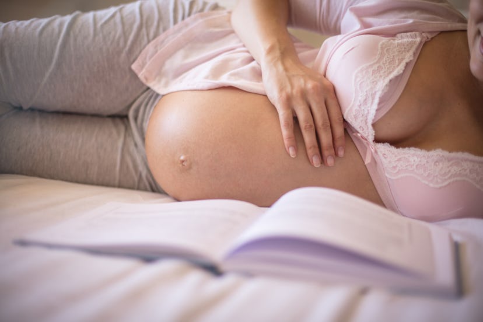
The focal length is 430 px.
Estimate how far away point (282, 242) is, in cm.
37.7
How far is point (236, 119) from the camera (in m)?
0.553
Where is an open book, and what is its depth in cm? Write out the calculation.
Position in the image: (273, 240)
Opposite edges: (18, 240), (455, 251)
Span in the image = sqrt((455 - 18)**2 + (251 - 240)**2) = 437 px
Actual span ~ 39.0 cm
Depth = focal length * actual span / span in the image = 430 * 39.0 / 437 = 38.4 cm
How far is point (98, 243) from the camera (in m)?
0.391
